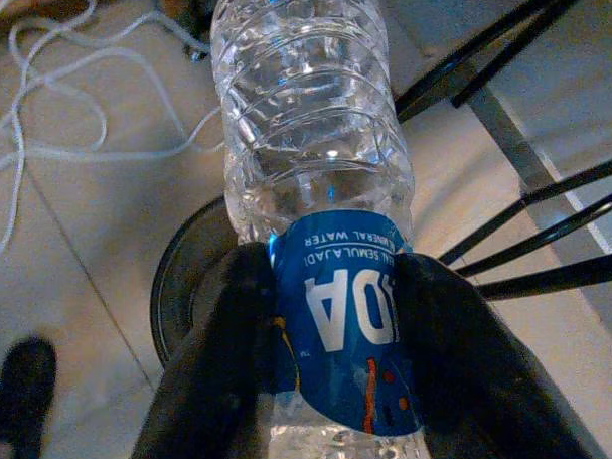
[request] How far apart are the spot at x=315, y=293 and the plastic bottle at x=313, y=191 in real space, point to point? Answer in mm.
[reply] Just about 33 mm.
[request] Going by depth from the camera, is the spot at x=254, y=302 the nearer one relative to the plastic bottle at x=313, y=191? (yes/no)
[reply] Yes
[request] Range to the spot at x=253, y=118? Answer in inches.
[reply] 4.8 in from the camera.
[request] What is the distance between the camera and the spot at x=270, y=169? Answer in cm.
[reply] Somewhere near 11.4 cm.
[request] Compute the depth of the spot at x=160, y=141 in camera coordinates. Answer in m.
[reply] 0.676 m or so.
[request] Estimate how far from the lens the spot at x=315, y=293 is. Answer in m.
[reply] 0.081 m.
